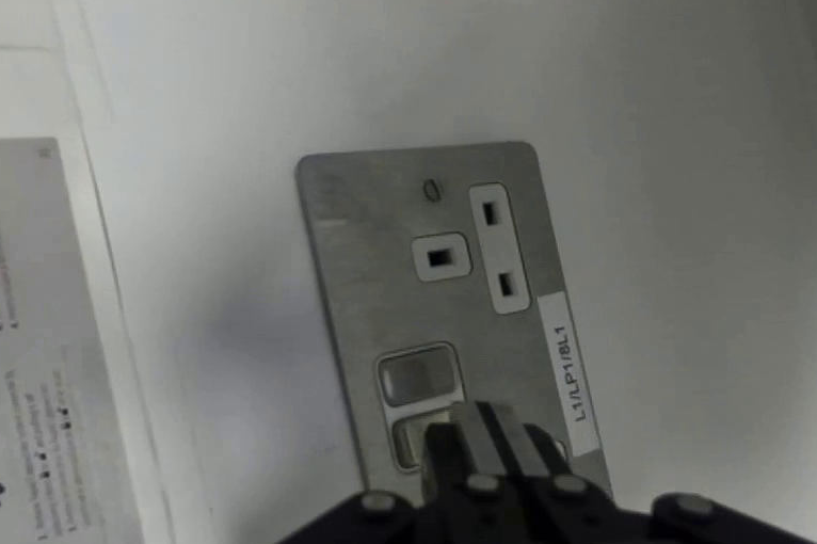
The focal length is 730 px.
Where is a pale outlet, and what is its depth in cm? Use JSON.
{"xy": [500, 252], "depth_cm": 22.5}
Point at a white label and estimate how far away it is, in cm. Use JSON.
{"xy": [561, 342], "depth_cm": 23.1}
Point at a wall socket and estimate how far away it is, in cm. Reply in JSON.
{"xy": [423, 217], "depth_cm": 21.3}
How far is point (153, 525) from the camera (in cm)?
17.0
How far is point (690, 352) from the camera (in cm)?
25.8
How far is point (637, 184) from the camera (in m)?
0.26
